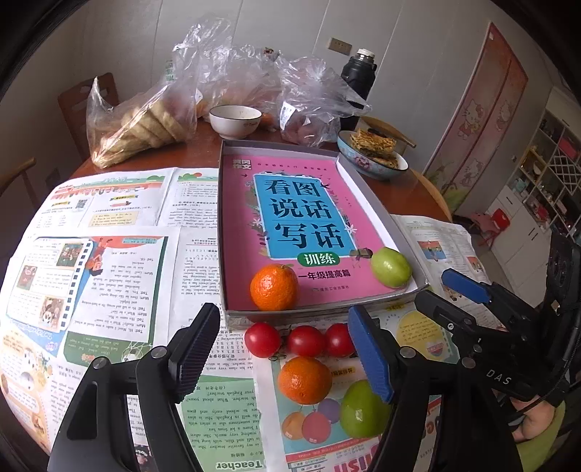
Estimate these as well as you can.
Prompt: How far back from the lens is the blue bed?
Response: There isn't a blue bed in this view.

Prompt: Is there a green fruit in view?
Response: Yes.

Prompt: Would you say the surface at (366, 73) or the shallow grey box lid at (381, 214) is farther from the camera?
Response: The surface at (366, 73).

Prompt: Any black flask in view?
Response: Yes.

